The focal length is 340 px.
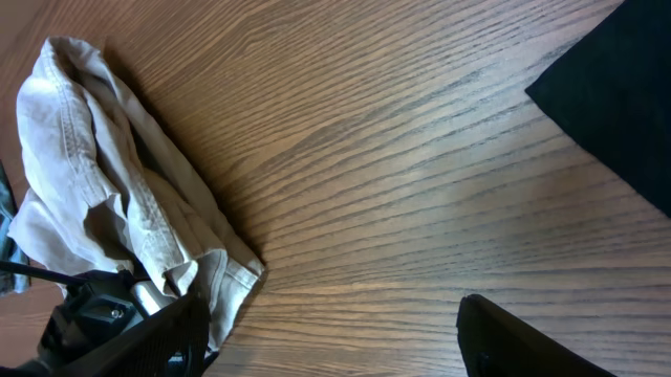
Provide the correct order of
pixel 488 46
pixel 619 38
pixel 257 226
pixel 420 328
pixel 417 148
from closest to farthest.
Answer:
pixel 619 38, pixel 488 46, pixel 417 148, pixel 420 328, pixel 257 226

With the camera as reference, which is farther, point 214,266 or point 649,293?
point 214,266

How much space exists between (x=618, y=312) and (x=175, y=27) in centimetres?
38.6

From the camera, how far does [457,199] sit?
0.704ft

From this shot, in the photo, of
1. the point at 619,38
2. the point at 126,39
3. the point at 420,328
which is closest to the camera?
the point at 619,38

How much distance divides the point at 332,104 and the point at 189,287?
175 mm

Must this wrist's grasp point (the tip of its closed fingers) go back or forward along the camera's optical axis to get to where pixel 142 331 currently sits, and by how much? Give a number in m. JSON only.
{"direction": "back", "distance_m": 0.026}

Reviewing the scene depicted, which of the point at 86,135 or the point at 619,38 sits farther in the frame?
the point at 86,135

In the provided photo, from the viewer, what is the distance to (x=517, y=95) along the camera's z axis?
190 mm

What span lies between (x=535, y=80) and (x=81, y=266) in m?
0.381

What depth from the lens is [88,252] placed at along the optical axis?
0.877 feet

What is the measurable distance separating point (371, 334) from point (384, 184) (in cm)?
11.8

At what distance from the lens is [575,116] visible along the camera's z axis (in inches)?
6.97

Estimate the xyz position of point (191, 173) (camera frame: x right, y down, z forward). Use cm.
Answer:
(-12.6, -1.2, 30.2)

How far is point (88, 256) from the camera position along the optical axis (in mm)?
271

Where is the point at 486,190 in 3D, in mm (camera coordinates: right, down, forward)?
(94, 2, 206)

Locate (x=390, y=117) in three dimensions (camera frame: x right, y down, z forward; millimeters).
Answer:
(39, -46, 226)

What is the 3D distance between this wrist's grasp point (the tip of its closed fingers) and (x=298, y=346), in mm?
233

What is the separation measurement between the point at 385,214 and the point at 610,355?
0.492 feet

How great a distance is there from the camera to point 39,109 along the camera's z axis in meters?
0.267

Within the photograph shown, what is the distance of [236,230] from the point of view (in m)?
0.312

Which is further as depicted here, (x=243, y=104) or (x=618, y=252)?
(x=243, y=104)

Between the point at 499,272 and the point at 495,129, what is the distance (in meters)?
0.088

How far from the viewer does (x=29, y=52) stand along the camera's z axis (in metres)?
0.434

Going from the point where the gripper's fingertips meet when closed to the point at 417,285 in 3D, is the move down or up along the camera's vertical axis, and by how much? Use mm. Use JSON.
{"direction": "down", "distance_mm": 34}

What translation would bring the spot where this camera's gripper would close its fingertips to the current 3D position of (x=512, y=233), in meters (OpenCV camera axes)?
(0.108, -0.007, 0.108)

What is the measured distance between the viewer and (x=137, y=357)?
0.063 metres
